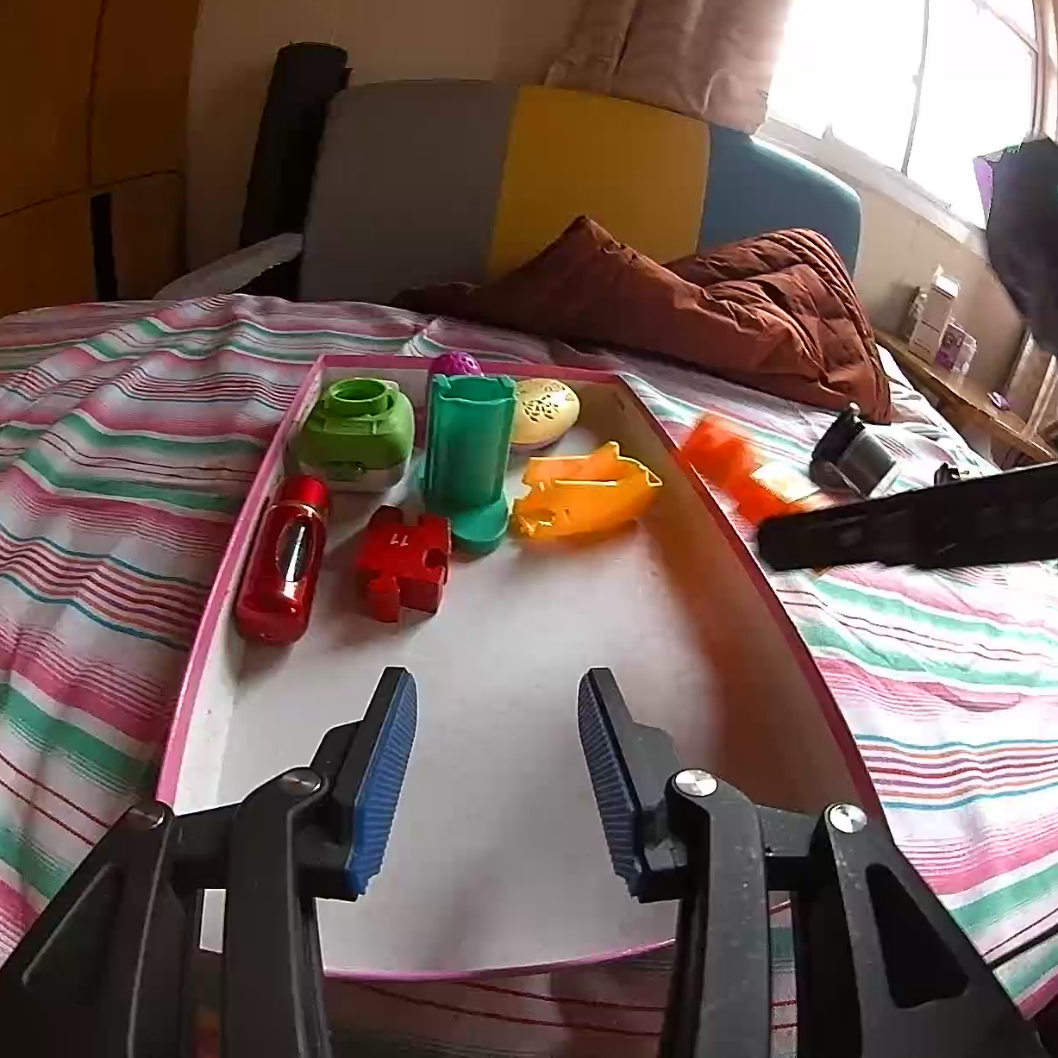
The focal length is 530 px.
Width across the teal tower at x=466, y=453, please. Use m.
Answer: 0.035 m
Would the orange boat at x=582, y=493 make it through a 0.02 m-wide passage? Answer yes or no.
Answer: no
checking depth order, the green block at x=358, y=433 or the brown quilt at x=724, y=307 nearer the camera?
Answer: the green block
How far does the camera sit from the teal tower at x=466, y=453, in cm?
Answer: 21.1 cm
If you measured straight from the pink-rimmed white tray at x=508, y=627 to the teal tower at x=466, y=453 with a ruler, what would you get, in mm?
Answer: 71 mm
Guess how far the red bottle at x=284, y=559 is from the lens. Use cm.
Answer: 16.7 cm
